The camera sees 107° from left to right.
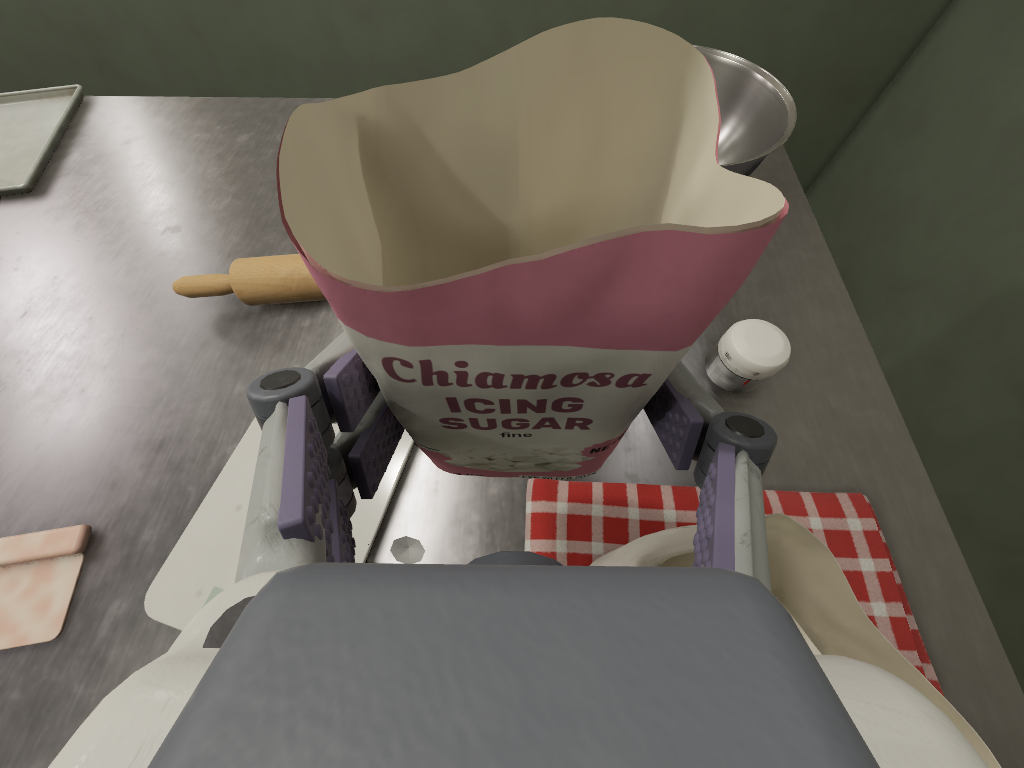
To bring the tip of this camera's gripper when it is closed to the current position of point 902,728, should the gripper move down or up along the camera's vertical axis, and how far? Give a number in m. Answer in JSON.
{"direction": "down", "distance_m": 0.031}

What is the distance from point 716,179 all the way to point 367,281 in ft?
0.275

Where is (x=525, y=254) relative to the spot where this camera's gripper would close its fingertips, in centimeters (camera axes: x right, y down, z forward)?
(0.2, -4.5, 0.2)

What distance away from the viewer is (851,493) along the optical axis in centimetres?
36.0

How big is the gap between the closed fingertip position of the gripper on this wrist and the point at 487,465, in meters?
0.043

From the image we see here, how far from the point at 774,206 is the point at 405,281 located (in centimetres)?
11.0

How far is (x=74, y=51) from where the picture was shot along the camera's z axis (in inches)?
51.51

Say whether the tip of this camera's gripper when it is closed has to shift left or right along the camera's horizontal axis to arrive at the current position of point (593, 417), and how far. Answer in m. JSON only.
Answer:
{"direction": "right", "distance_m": 0.020}

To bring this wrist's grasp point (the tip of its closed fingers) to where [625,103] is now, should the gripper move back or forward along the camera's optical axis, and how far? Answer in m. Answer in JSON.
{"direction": "back", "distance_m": 0.041}

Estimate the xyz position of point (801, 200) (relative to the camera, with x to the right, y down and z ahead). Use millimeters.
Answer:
(421, -267, 546)

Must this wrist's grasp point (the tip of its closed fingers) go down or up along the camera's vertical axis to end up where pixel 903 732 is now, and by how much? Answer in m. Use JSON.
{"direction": "down", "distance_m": 0.031}

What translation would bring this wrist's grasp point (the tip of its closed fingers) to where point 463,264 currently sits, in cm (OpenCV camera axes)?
(-2.1, -4.4, 1.1)

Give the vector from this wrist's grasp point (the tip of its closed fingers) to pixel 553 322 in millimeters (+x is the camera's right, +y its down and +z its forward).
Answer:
(5, -10, -63)

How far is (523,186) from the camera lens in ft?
0.357

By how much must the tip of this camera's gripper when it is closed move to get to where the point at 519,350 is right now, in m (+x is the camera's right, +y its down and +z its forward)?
(-0.001, -0.005, -0.056)

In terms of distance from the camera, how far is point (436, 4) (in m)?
1.152

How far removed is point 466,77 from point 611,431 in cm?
10.0

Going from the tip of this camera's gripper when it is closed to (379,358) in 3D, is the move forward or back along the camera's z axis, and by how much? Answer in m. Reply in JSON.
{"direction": "back", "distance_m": 0.048}

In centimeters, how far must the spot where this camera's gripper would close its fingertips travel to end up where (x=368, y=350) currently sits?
6.0

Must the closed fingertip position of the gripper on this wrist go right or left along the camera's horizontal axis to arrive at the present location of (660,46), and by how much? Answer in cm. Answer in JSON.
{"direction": "right", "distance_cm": 2.9}
